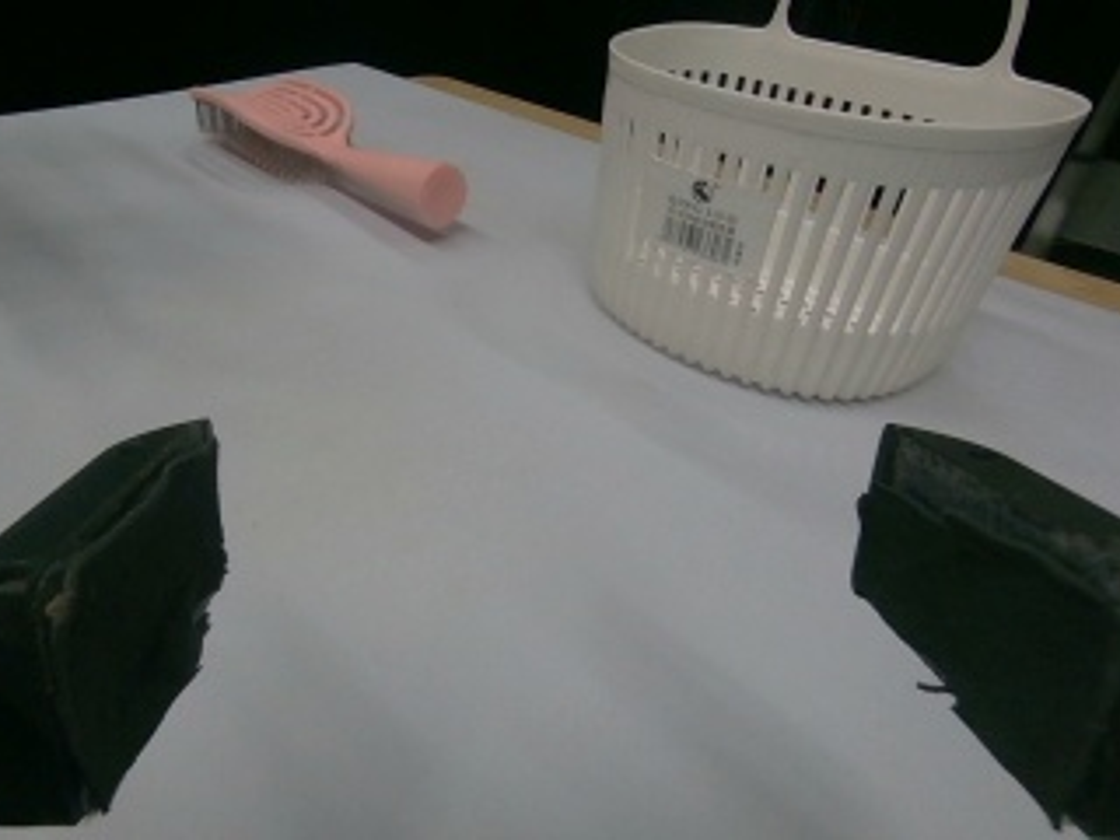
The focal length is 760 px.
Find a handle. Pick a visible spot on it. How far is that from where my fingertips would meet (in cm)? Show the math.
Where the fingertips would meet: at (521, 463), depth ≈ 11.2 cm
Handle: at (414, 183), depth ≈ 36.1 cm
Ahead = object depth - fingertip depth = 36.1 - 11.2 = 24.9 cm
Right of the fingertips ≈ -3.1 cm
Down from the fingertips ≈ -11.8 cm
Total distance = sqrt(ahead^2 + right^2 + down^2) = sqrt(24.9^2 + (-3.1)^2 + (-11.8)^2) = 27.7 cm
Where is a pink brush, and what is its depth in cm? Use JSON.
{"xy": [285, 120], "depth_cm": 44.2}
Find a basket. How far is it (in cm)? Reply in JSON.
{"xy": [824, 176], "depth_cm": 22.9}
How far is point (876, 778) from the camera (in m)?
0.163
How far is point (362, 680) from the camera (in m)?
0.179
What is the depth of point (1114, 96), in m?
1.326
